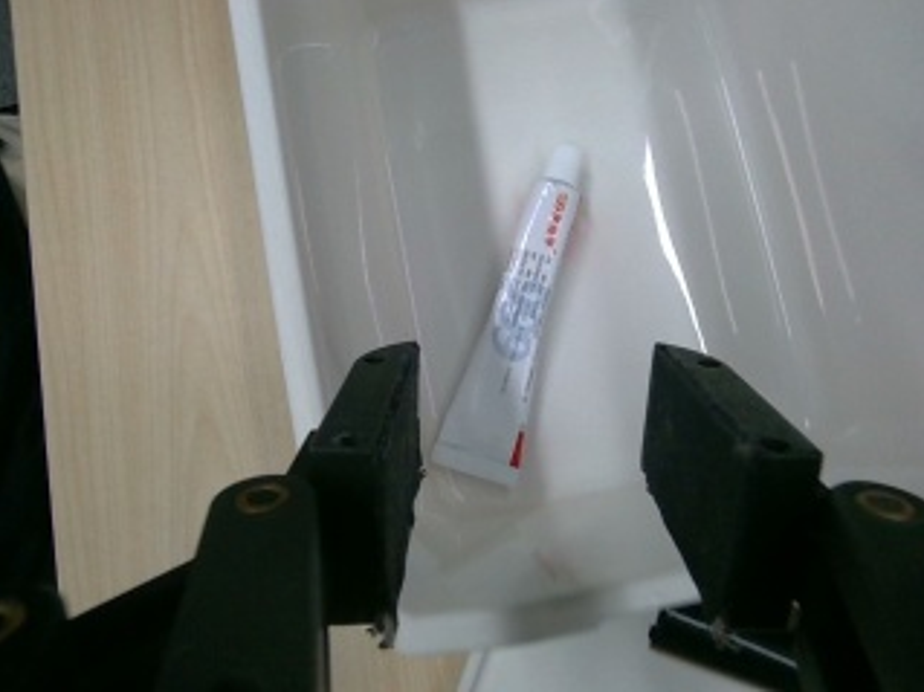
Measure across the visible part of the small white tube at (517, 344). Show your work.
Real size ≈ 13.2 cm
Endpoints: (471, 473), (579, 173)
Apparent size = √((579 − 471)² + (473 − 173)²) = 319 px
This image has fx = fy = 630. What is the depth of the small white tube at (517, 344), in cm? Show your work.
Distance = focal length × real size / apparent size = 630 × 13.2 / 319 = 26.1 cm
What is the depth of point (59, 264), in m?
0.277
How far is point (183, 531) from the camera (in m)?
0.259
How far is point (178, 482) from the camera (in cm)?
26.2
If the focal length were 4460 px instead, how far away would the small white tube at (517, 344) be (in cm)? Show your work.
Distance = focal length × real size / apparent size = 4460 × 13.2 / 319 = 184.6 cm
